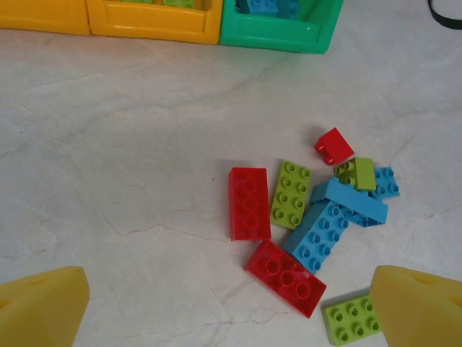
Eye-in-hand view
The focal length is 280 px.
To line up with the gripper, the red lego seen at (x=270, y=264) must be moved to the left in this image.
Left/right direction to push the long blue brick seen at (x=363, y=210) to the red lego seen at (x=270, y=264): left.
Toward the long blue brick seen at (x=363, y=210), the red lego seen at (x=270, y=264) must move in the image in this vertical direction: up.
